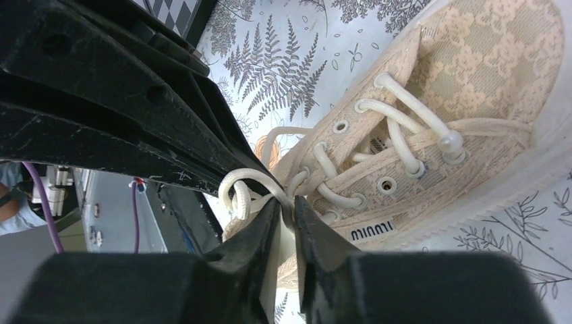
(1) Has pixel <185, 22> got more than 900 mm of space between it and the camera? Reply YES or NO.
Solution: NO.
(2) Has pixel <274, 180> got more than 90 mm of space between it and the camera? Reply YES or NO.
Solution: YES.
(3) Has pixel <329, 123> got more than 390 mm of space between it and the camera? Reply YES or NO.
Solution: NO.
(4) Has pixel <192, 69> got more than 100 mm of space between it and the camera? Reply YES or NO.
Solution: YES.
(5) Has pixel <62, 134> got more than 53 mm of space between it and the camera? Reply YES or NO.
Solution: YES.
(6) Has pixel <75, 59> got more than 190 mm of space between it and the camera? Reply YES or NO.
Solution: NO.
